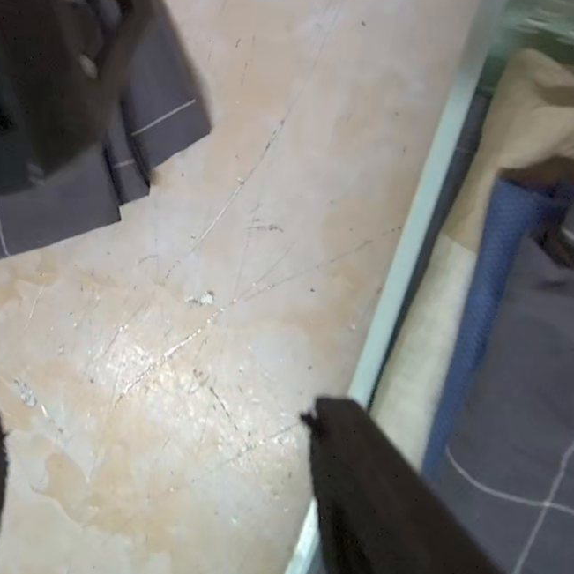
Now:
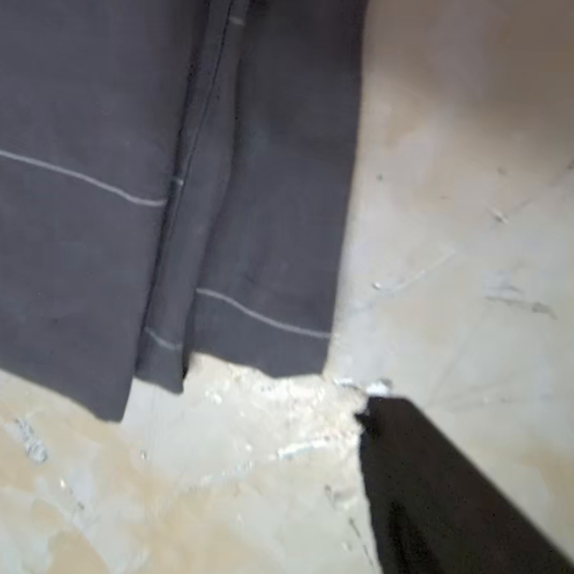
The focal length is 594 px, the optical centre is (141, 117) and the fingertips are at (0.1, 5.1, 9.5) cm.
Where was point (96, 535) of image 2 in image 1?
[72, 449]
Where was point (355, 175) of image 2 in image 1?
[169, 177]
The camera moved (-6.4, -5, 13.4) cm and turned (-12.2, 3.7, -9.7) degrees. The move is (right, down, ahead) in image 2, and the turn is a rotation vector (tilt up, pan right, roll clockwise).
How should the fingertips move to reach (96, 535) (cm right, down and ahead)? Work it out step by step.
Match in image 1: (72, 449)
Lens distortion: small
Corrected for the turn = (72, 449) rotated by (12.2, -3.7, 9.7) degrees = (0, 284)
Disparity in y = 284 - 535 = -251 px
Pixels from centre = 284 - 117 = 167 px
Depth = (focal length * move down - pixels from centre * move ahead) / disparity = (594 * (-5) - 167 * 13.4) / (-251) = (-2970 - 2237.8) / (-251) = -5207.8 / (-251) = 20.7 cm
Right of the camera ≈ -1.6 cm
Down from the camera ≈ 13.6 cm
Offset = (right, down, depth) - fingertips = (-1.6, 13.6, 20.7) - (0.1, 5.1, 9.5) = (-1.7, 8.5, 11.2) cm
Would the fingertips close on that exact spot? no
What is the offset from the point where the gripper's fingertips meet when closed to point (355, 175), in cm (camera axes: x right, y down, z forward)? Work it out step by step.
Match in image 1: (169, 177)
Lens distortion: small
Corrected for the turn = (169, 177) rotated by (12.2, -3.7, 9.7) degrees = (131, 51)
Disparity in x = 131 - 355 = -224 px
Pixels from centre = 131 - 141 = -10 px
Depth = (focal length * move right - pixels from centre * move ahead) / disparity = (594 * (-6.4) - (-10) * 13.4) / (-224) = (-3801.6 - (-134)) / (-224) = -3667.6 / (-224) = 16.4 cm
Right of the camera = (x - centre x) * depth / focal length = (355 - 141) * 16.4 / 594 = 5.9 cm
Down from the camera = (y - centre y) * depth / focal length = (175 - 117) * 16.4 / 594 = 1.6 cm
Offset = (right, down, depth) - fingertips = (5.9, 1.6, 16.4) - (0.1, 5.1, 9.5) = (5.8, -3.5, 6.9) cm
Would the fingertips close on that exact spot? no
